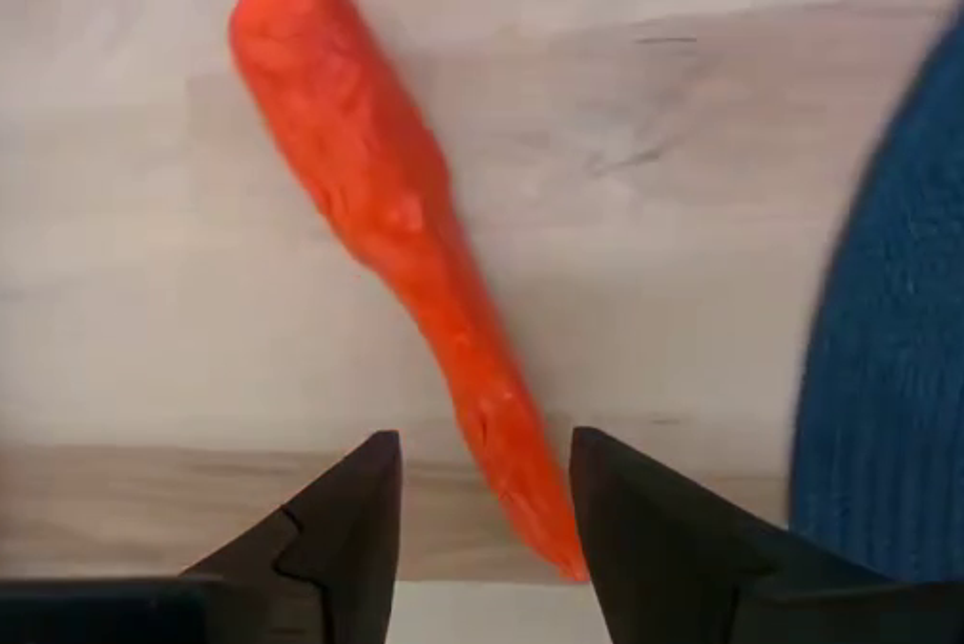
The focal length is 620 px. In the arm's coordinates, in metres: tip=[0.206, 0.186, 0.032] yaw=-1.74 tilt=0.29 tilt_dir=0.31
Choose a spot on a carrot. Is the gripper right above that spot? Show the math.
Carrot: at (356, 142)
Going straight down, the gripper lands at: (492, 416)
Error right in the picture ≈ -0.031 m
Error up in the picture ≈ 0.063 m
Picture right, in the arm's axes = (cos(yaw), sin(yaw)) = (cos(-1.74), sin(-1.74)) = (-0.168, -0.986)
Picture up, in the arm's axes = (-sin(yaw), cos(yaw)) = (0.986, -0.168)
Move = error right × picture right + error up × picture up = -0.031 × (-0.168, -0.986) + 0.063 × (0.986, -0.168) = (0.067, 0.020) m
Goal = tip + move = (0.206, 0.186) + (0.067, 0.020) = (0.273, 0.206) m
Distance to move = √(0.067² + 0.020²) = 0.070 m
Lined up (within 0.02 m)? 0.070 ≥ 0.02, so no
